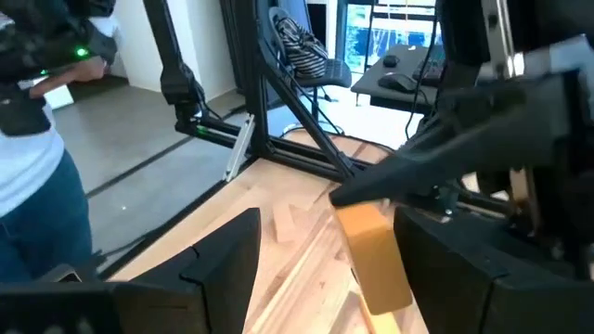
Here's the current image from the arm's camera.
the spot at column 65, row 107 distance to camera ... 3.1m
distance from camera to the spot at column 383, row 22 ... 3.3m
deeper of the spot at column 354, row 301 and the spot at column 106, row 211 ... the spot at column 106, row 211
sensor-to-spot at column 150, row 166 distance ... 2.2m
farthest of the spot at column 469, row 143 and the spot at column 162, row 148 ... the spot at column 162, row 148
